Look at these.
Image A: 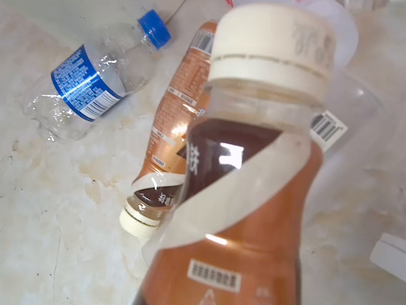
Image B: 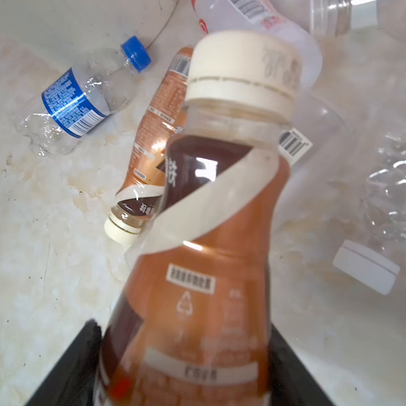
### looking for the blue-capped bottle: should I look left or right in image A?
Left.

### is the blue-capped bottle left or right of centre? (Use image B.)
Left.

